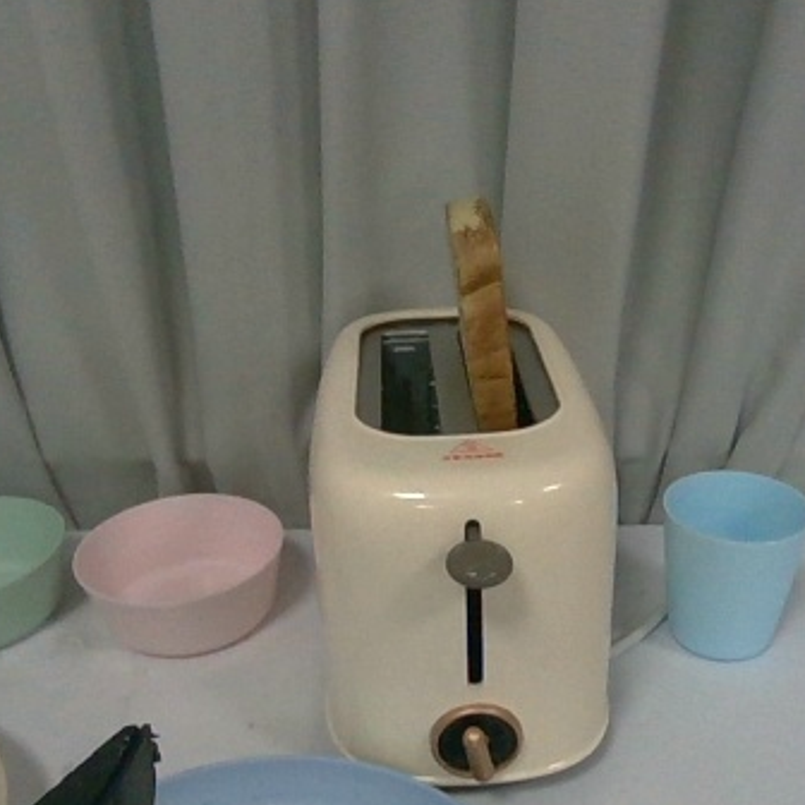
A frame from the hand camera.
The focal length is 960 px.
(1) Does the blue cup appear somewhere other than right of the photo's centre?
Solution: no
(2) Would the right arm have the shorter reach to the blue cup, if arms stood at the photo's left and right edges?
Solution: yes
